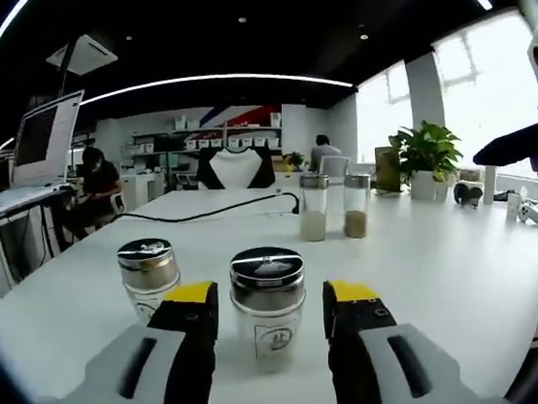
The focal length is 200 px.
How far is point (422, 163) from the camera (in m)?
0.723
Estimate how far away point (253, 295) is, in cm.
9.7
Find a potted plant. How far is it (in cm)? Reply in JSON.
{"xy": [426, 151], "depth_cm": 68.8}
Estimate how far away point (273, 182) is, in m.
1.221
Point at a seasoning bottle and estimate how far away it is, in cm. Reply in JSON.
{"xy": [315, 185], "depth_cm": 35.1}
